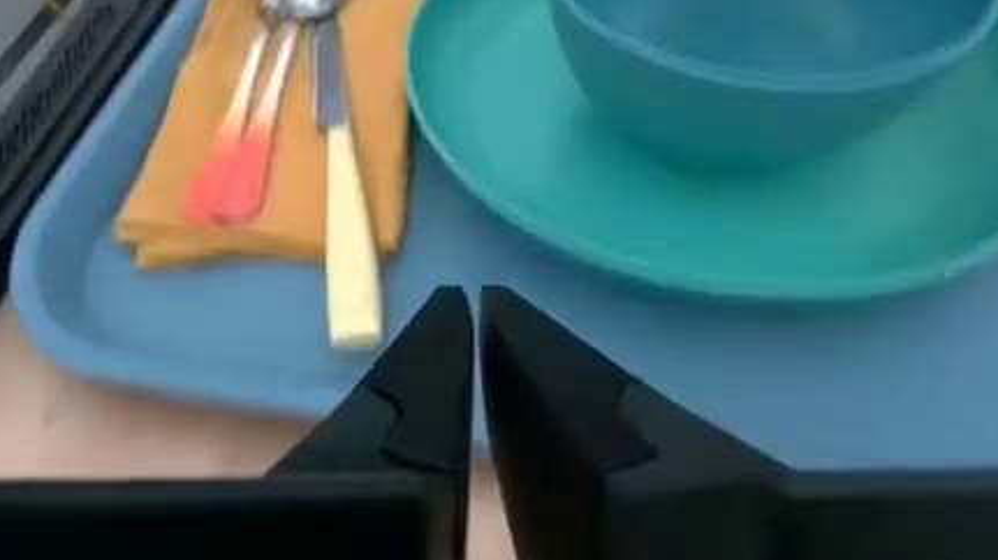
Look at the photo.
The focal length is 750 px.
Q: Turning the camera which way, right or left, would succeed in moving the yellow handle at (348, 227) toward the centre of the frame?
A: Left
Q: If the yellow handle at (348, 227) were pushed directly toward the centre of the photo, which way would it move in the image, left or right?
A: Right
